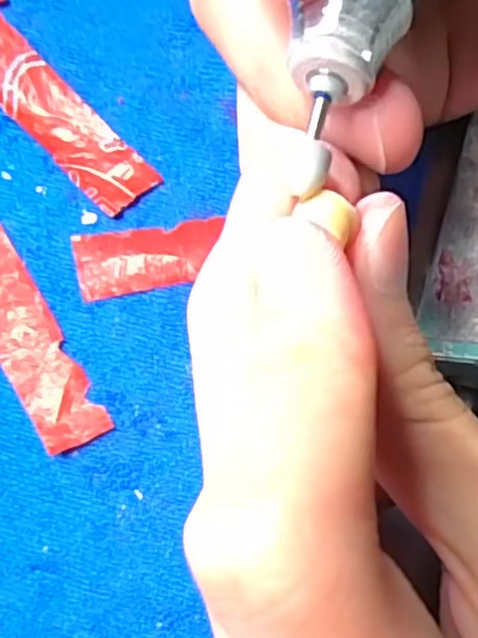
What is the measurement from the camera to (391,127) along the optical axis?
0.347 ft

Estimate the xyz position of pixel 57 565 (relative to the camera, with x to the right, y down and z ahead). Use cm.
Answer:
(-4.1, 5.5, 14.3)

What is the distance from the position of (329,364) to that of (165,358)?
0.089 m

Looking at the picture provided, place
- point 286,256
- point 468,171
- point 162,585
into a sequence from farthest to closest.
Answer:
point 468,171 → point 162,585 → point 286,256

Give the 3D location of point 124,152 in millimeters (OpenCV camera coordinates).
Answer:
(-28, -39, 177)

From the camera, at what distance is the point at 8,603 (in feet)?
0.462

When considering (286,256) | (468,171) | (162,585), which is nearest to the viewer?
(286,256)

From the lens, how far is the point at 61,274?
16.9cm

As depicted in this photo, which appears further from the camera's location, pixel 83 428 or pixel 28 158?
pixel 28 158

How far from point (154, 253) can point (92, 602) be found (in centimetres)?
8.3

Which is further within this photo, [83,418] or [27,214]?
[27,214]

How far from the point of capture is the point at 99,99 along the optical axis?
0.607ft

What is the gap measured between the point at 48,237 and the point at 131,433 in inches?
2.10

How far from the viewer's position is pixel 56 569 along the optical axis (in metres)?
0.143

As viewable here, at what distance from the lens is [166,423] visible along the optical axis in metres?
0.154

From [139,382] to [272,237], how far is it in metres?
0.077

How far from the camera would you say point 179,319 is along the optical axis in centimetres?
16.3

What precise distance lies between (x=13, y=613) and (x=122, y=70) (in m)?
0.136

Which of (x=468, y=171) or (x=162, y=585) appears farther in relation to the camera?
(x=468, y=171)

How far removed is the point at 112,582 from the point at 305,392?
0.093m

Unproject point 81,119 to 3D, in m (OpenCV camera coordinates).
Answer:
(-0.038, -0.047, 0.180)

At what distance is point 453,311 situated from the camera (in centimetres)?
15.3

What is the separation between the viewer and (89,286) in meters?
0.166
